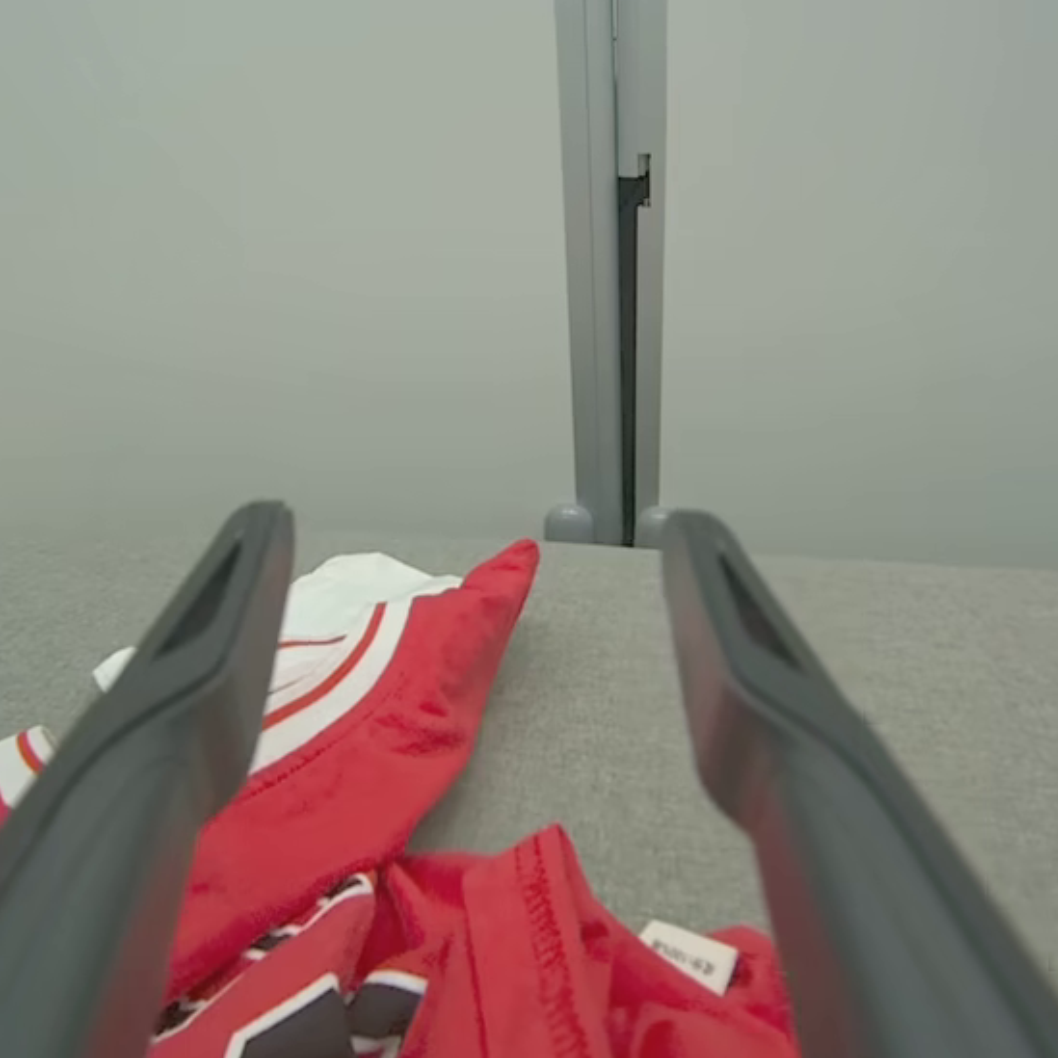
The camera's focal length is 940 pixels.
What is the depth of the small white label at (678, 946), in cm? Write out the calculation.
True span ≈ 2.3 cm
Edges: (642, 929), (733, 974)
Span in pixels = sqrt((733 - 642)^2 + (974 - 929)^2) = 102 px
Distance = focal length * true span / span in pixels = 940 * 2.3 / 102 = 21.2 cm
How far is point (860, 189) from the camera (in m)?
0.576
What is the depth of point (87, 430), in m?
0.811
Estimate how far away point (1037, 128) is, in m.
0.536
